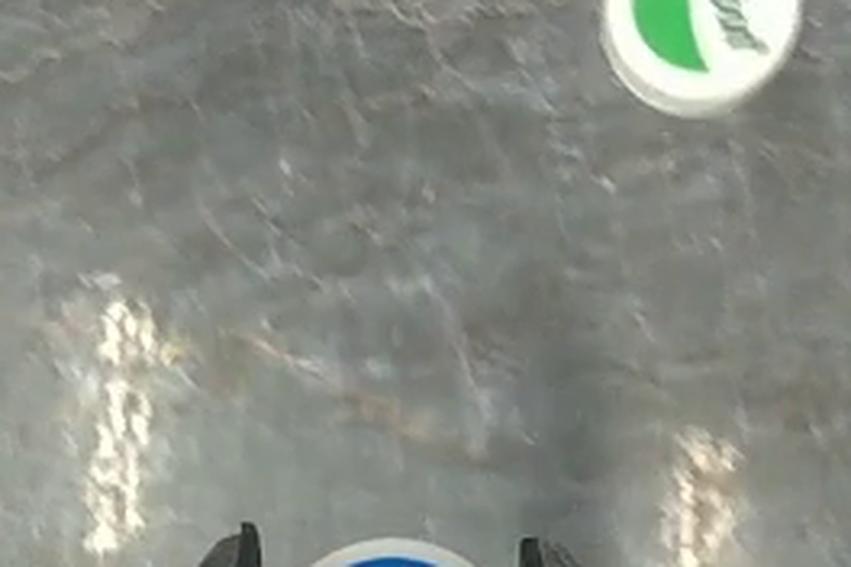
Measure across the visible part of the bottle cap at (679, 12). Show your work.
Physical span: about 3.1 cm
Edges: (604, 12), (797, 12)
Span in the image = 797 - 604 = 193 px
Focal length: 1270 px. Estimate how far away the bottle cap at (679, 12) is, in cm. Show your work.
Distance from the camera = focal length * physical span / span in the image = 1270 * 3.1 / 193 = 20.4 cm
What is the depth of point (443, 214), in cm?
22.2
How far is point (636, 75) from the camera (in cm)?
20.8
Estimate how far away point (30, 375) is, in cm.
23.1
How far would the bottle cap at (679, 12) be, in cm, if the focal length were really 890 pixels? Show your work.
Distance from the camera = focal length * physical span / span in the image = 890 * 3.1 / 193 = 14.3 cm
